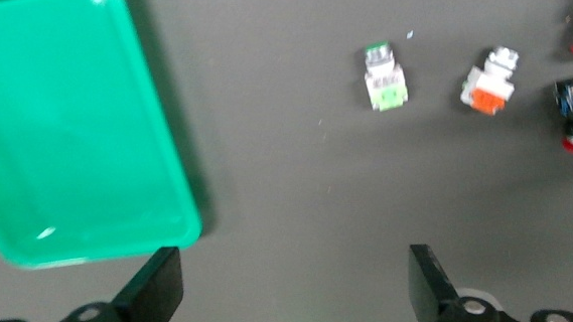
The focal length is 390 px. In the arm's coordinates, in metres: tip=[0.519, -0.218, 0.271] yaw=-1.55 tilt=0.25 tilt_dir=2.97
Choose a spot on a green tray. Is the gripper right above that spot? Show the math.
Green tray: at (93, 187)
Going straight down, the gripper lands at: (323, 98)
Offset right in the picture ≈ -0.281 m
Offset up in the picture ≈ -0.111 m
Picture right, in the arm's axes = (cos(yaw), sin(yaw)) = (cos(-1.55), sin(-1.55)) = (0.021, -1.000)
Picture up, in the arm's axes = (-sin(yaw), cos(yaw)) = (1.000, 0.021)
Move = offset right × picture right + offset up × picture up = -0.281 × (0.021, -1.000) + (-0.111) × (1.000, 0.021) = (-0.117, 0.279) m
Target = tip + move = (0.519, -0.218) + (-0.117, 0.279) = (0.402, 0.061) m
Length of the move = √((-0.117)² + 0.279²) = 0.303 m
Lined up (within 0.02 m)? 0.303 ≥ 0.02, so no
